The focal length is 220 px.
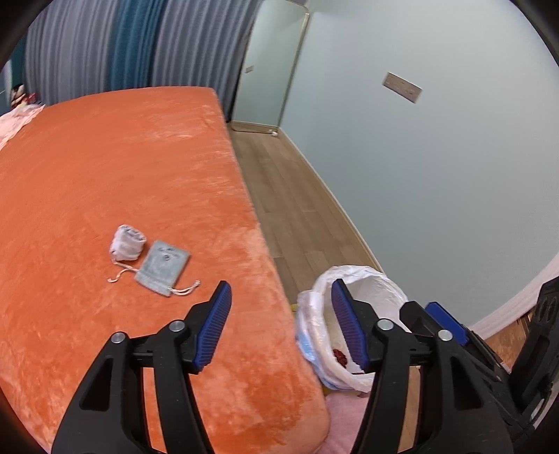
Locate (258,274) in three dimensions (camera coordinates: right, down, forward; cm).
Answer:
(-4.0, 8.8, 39.3)

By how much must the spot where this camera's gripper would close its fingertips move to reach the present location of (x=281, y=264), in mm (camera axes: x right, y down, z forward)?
(8, 147, 898)

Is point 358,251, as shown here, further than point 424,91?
Yes

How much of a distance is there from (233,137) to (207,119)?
3.551 ft

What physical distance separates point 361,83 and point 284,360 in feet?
4.704

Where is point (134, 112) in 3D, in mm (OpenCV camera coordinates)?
(-671, -530, 718)

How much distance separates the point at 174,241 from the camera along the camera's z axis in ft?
1.245

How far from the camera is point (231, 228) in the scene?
1.464 feet

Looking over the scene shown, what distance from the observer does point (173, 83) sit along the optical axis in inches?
54.87

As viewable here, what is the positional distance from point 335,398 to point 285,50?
91.93 inches

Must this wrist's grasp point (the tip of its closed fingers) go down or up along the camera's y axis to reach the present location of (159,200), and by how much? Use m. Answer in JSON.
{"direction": "up", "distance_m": 0.095}

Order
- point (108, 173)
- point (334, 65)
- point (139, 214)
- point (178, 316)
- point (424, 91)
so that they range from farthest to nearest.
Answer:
point (334, 65) > point (424, 91) > point (108, 173) > point (139, 214) > point (178, 316)

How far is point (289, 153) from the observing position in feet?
6.064

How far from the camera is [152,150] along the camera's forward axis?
0.554 m

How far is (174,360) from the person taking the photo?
0.202ft

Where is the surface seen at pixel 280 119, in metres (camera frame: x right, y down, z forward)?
(-0.001, -1.123, 2.052)

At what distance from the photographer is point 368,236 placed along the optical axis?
119.1 cm

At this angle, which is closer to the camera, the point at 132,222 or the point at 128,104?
the point at 132,222

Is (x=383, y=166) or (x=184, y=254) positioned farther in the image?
(x=383, y=166)

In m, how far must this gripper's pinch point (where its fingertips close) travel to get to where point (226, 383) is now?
0.230

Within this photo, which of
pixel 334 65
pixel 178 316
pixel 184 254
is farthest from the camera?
pixel 334 65

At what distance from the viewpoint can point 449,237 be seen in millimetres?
739

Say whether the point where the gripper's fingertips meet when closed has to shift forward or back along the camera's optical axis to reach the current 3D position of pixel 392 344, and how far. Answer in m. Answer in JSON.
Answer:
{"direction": "back", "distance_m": 0.063}

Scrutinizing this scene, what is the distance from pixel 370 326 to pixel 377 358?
0.059ft

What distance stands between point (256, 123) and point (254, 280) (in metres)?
2.017

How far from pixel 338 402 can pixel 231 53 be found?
2162 mm

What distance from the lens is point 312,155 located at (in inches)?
63.55
